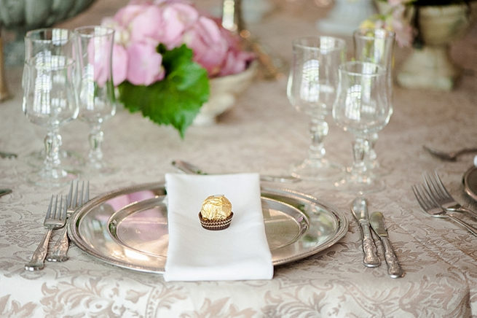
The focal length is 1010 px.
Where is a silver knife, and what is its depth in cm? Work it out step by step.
Pixel: (263, 177)
Opposite edges: (171, 163), (299, 180)
Size in the image = √((299 - 171)² + (180 - 163)²) = 129 px
True size ≈ 16.1 cm
Distance from the camera = focal length × true size / size in the image = 1010 × 16.1 / 129 = 126.1 cm
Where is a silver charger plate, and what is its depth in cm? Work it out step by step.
Pixel: (146, 227)
Opposite edges: (68, 229), (347, 225)
Size in the image = √((347 - 68)² + (229 - 225)²) = 279 px
True size ≈ 29.8 cm
Distance from the camera = focal length × true size / size in the image = 1010 × 29.8 / 279 = 107.9 cm
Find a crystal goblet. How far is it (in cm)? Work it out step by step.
Pixel: (96, 88)
Opposite edges: (95, 25), (97, 173)
Size in the image = √((97 - 95)² + (173 - 25)²) = 148 px
True size ≈ 18.1 cm
Distance from the camera = focal length × true size / size in the image = 1010 × 18.1 / 148 = 123.5 cm
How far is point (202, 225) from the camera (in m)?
1.063
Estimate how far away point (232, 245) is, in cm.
103.2
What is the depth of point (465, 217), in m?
1.142
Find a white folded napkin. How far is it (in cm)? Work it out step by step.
Pixel: (222, 243)
Opposite edges: (191, 175), (238, 278)
Size in the image = √((238 - 191)² + (278 - 175)²) = 113 px
True size ≈ 11.7 cm
Distance from the camera = focal length × true size / size in the image = 1010 × 11.7 / 113 = 104.6 cm
